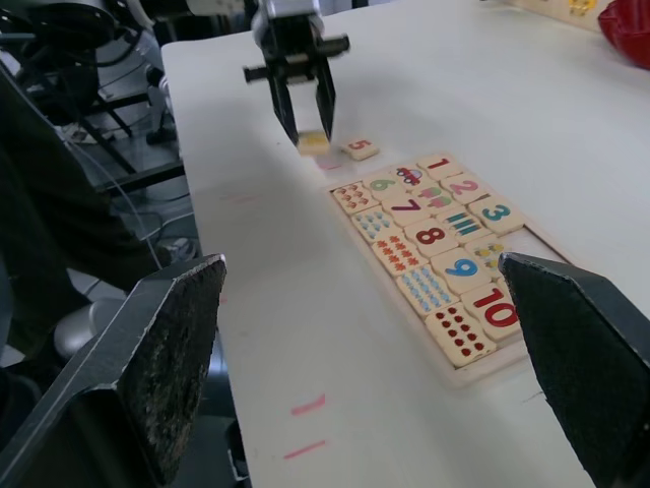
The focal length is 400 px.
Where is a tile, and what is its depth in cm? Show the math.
Position in the image: (454, 264)
Endpoints: (444, 253), (474, 288)
Apparent span = √((474 - 444)² + (288 - 253)²) = 46 px
True span ≈ 3.2 cm
Distance from the camera = focal length × true span / apparent span = 400 × 3.2 / 46 = 27.8 cm
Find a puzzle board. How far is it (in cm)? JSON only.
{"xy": [432, 229], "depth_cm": 29.8}
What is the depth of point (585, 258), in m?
0.27
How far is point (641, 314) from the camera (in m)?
0.07
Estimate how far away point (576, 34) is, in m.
0.56
